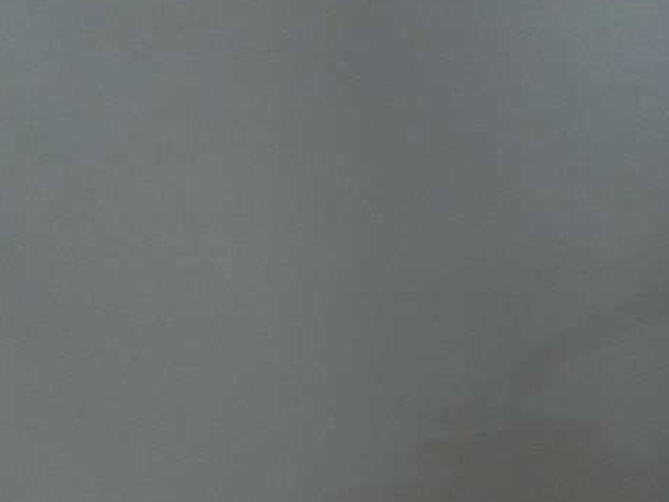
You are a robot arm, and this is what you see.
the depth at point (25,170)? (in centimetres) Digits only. 43.6
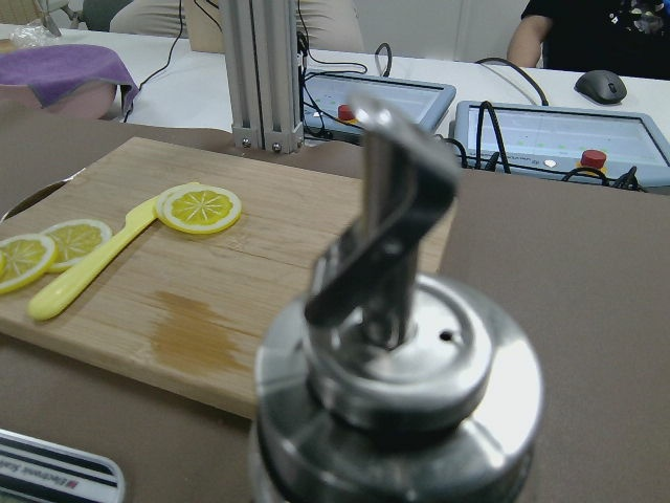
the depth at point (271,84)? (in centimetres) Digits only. 45.7
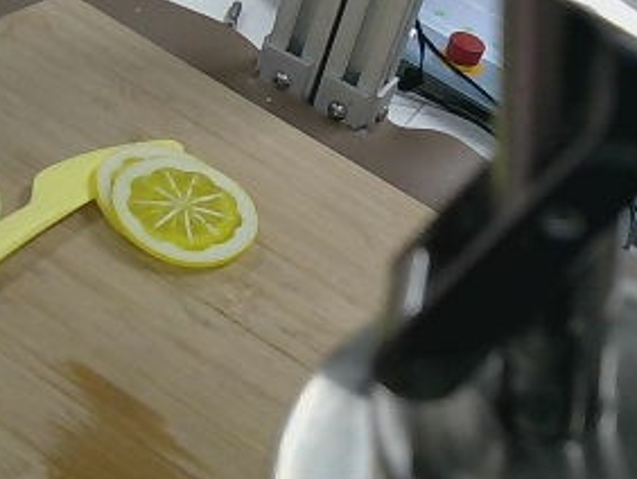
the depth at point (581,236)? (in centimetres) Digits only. 12.0
